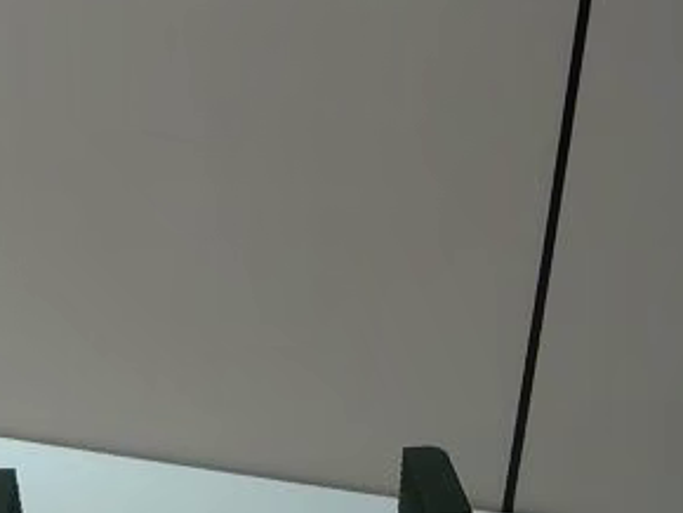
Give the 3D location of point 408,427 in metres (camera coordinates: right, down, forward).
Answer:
(0.029, 0.078, 0.437)

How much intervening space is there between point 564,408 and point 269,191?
0.521 ft

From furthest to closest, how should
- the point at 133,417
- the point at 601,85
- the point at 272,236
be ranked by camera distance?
the point at 133,417 → the point at 272,236 → the point at 601,85

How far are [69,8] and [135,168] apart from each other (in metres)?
0.074

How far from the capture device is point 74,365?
442mm

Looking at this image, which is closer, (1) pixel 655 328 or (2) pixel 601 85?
(2) pixel 601 85

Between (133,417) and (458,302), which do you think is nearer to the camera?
(458,302)

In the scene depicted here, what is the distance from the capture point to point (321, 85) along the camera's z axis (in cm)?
37.7

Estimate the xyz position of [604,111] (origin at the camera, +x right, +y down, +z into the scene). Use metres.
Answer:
(0.099, -0.056, 0.371)

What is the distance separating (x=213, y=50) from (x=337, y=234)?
0.309ft

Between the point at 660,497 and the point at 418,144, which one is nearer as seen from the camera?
the point at 418,144

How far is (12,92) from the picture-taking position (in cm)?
39.0

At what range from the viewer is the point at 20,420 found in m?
0.458

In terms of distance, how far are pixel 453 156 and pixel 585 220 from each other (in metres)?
0.058

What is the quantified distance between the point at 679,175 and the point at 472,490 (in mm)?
170

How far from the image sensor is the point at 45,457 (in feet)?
1.475

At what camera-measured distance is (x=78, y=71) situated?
383 millimetres

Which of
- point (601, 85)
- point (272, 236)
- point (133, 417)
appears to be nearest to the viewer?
point (601, 85)

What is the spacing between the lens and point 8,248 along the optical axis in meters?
0.420

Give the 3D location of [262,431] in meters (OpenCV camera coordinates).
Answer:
(-0.038, 0.083, 0.446)

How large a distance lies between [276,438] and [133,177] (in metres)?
0.143

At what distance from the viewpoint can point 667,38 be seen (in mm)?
358

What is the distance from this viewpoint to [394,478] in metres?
0.449
